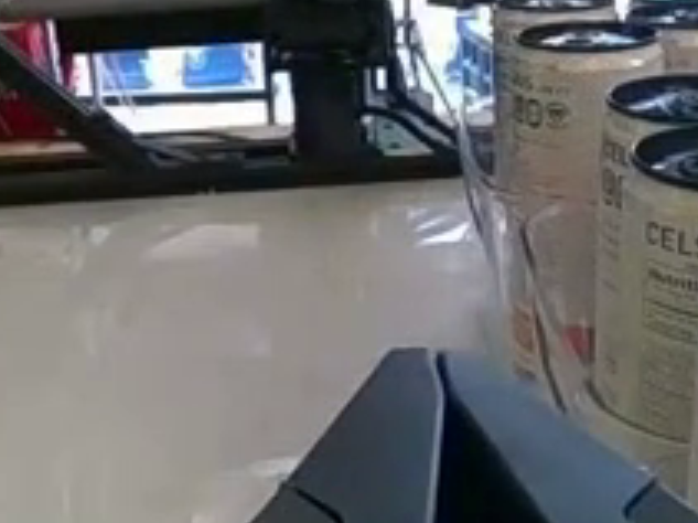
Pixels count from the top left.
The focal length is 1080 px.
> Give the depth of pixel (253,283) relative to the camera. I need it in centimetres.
Estimated at 60.0 cm.
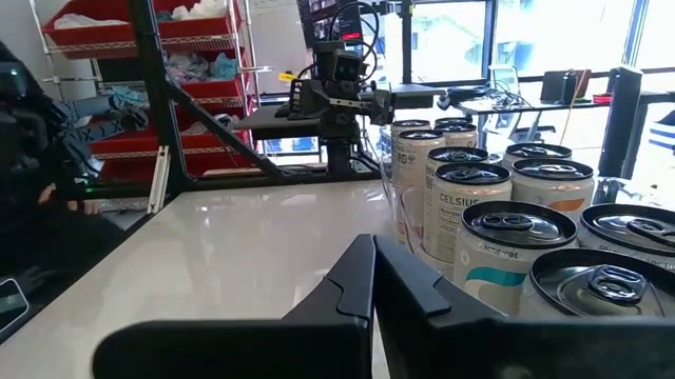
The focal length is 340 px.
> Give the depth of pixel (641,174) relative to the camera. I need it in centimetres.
Estimated at 296.4 cm.
